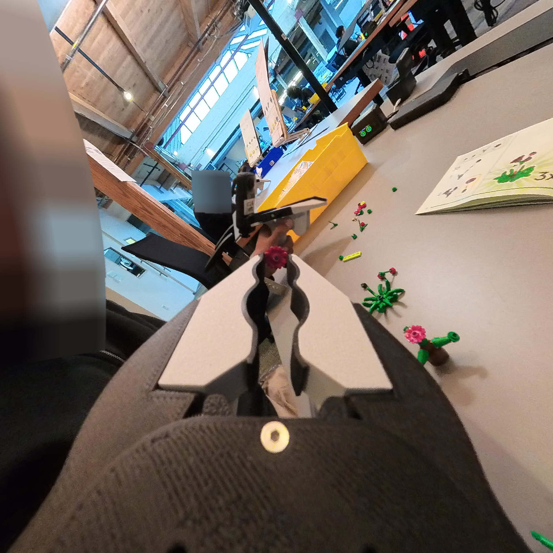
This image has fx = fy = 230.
**Question:** Which is farther from the spot the photo was taken from, the point at column 369, row 62 or the point at column 233, row 490?
**Answer:** point at column 369, row 62

**Question:** Order the point at column 305, row 137 and the point at column 302, row 389 by distance to the camera: which is closest?
**Answer:** point at column 302, row 389

**Question:** How far from the camera would you say the point at column 260, row 332 is in inches? Leave out the unit.
**Answer:** 17.8

**Question:** Is the gap between the camera and the point at column 517, row 459 smaller than 3 inches? Reply YES or NO.
**Answer:** NO

